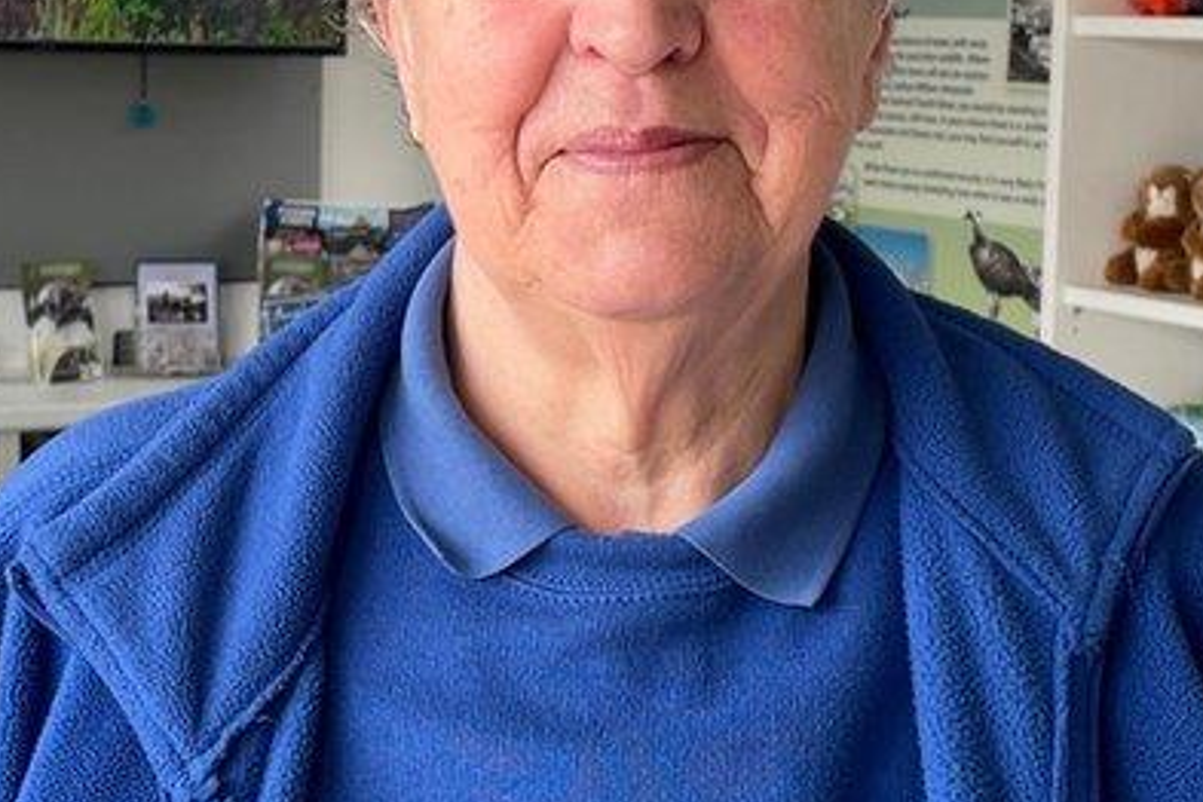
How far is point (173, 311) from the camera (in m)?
4.867
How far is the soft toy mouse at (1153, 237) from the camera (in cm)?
322.9
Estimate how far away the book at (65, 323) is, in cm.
474.2
